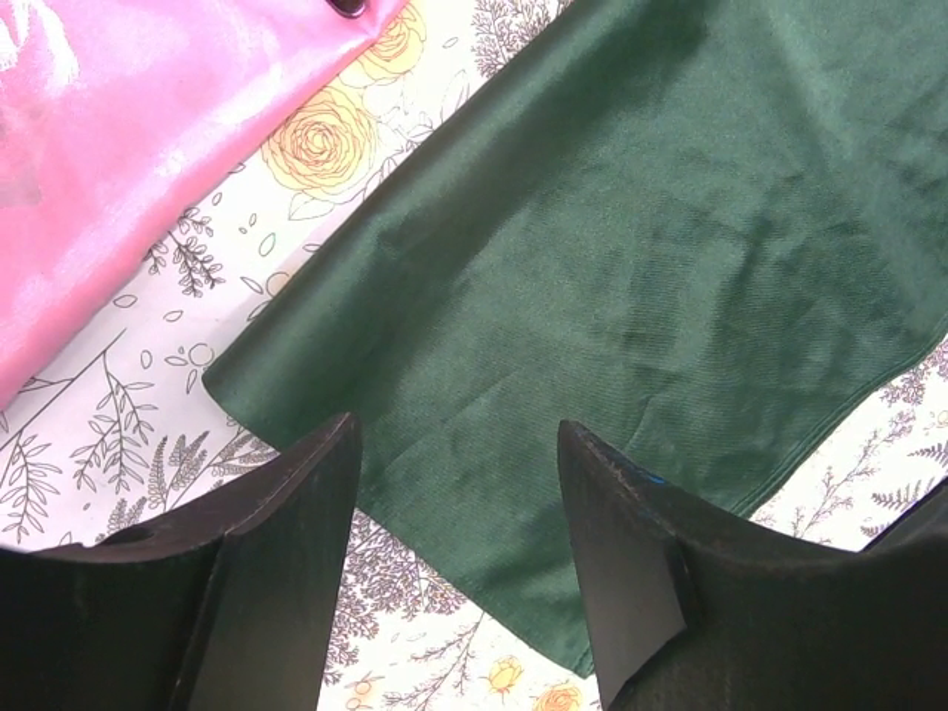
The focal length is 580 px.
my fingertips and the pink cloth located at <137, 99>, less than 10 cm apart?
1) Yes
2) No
2)
